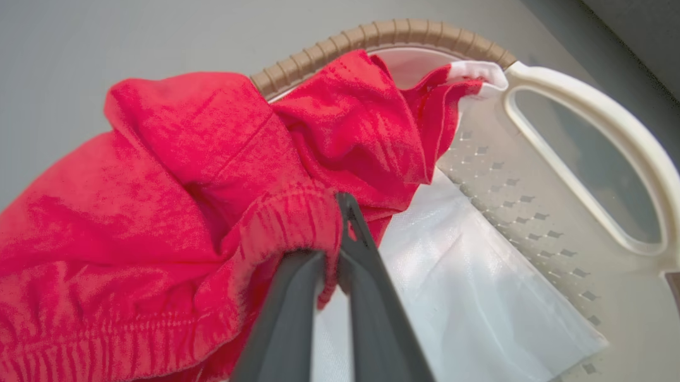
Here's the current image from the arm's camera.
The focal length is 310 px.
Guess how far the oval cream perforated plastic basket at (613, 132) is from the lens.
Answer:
4.9 in
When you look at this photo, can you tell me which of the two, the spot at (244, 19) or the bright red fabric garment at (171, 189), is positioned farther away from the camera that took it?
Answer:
the spot at (244, 19)
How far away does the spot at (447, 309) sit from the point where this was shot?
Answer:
8.1 in
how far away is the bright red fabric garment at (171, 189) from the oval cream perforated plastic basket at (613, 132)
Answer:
6.9 in
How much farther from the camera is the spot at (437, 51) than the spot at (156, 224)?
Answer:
1.3 in
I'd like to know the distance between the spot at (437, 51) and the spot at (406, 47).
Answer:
0.6 in
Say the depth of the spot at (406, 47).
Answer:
5.8 in
